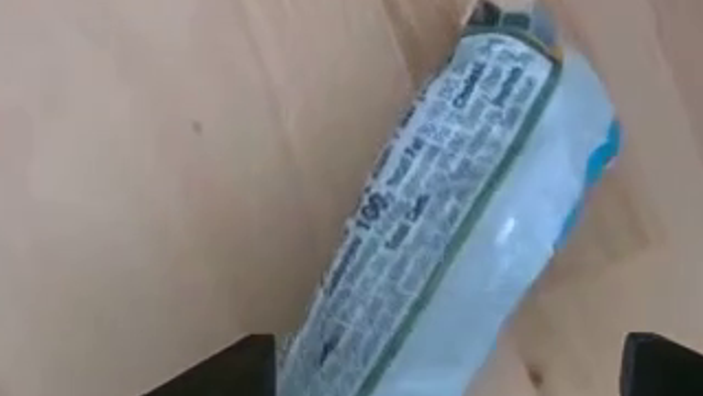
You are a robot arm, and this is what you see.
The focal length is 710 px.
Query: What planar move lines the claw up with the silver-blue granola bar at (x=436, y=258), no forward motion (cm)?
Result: right: 0.2 and up: 1.2
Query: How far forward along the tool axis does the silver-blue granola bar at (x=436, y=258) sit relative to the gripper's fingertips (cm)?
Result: 1.4
